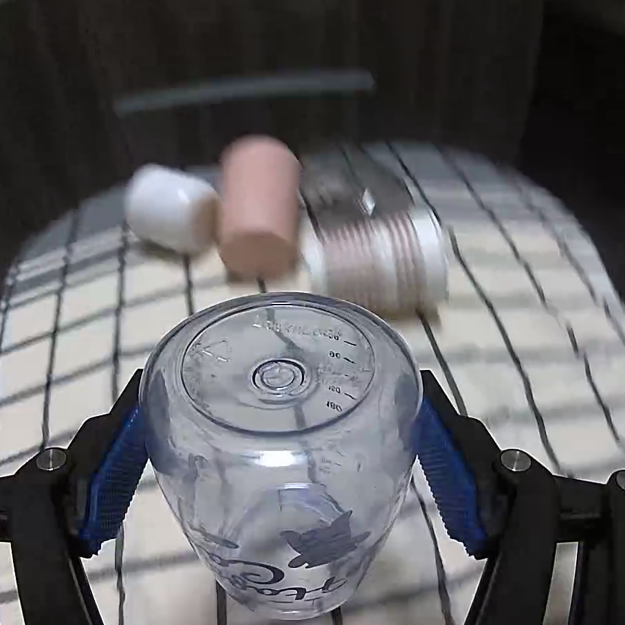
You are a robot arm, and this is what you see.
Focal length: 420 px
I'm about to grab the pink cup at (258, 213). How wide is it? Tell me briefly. Approximately 6.2 centimeters.
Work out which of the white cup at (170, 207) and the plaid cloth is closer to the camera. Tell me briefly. The plaid cloth is in front.
